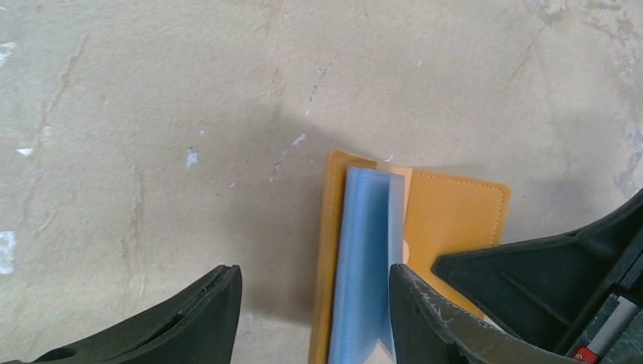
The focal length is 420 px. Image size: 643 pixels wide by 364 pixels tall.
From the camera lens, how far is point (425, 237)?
245 millimetres

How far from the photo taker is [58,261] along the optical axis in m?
0.179

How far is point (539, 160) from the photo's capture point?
0.963 feet

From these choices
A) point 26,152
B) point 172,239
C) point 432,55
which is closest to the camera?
point 26,152

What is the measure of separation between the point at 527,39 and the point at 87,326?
304 millimetres

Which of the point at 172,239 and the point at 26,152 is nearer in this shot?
the point at 26,152

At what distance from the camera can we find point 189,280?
0.202 metres

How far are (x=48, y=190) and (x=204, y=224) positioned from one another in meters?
0.065

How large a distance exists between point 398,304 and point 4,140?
0.163m

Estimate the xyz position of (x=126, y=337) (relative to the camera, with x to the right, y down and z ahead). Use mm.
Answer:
(-37, 30, 80)

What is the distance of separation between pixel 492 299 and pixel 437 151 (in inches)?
3.61

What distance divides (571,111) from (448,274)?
0.164 metres

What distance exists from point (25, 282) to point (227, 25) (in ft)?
0.464

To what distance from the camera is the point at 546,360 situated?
65 millimetres

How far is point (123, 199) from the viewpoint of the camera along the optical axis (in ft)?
0.617

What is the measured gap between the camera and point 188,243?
201 mm

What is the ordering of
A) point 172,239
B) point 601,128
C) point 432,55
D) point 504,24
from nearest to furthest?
point 172,239 < point 432,55 < point 504,24 < point 601,128

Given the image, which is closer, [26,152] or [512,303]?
[26,152]

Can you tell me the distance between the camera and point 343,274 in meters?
0.171

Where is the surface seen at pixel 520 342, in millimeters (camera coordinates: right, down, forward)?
(39, 31, 79)

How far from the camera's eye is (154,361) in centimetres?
7.4

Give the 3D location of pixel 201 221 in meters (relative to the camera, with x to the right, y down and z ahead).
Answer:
(-0.057, 0.019, 0.202)

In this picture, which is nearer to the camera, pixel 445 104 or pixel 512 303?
pixel 512 303
